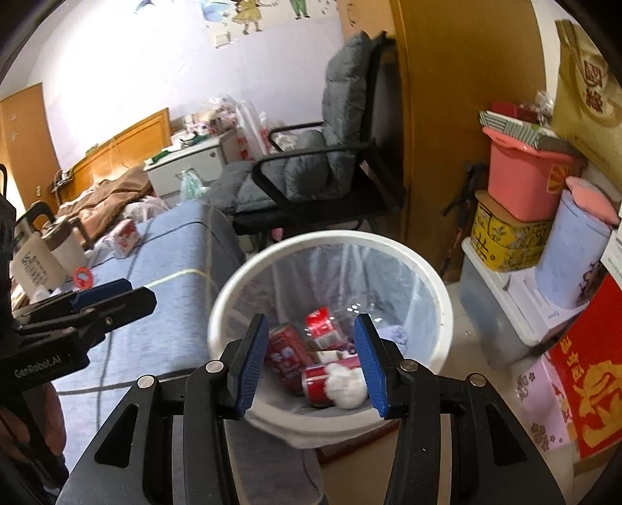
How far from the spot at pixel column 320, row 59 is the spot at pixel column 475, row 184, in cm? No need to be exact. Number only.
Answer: 103
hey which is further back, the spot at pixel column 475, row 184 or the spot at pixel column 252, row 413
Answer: spot at pixel column 475, row 184
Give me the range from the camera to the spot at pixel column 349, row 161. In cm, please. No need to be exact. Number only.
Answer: 54
